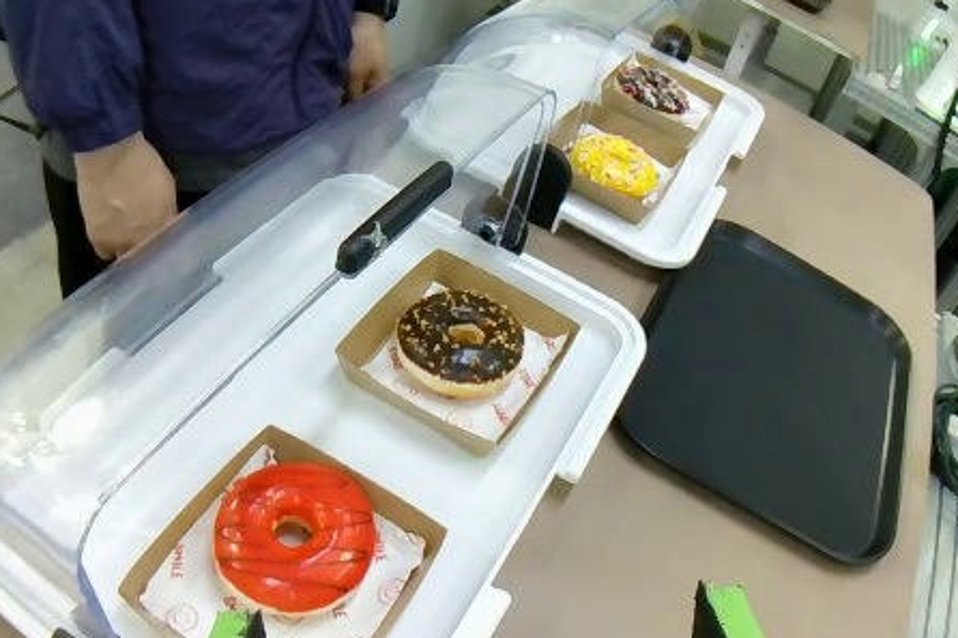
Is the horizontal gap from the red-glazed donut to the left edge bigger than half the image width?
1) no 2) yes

1)

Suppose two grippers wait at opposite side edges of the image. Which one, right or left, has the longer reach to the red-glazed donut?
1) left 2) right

2)

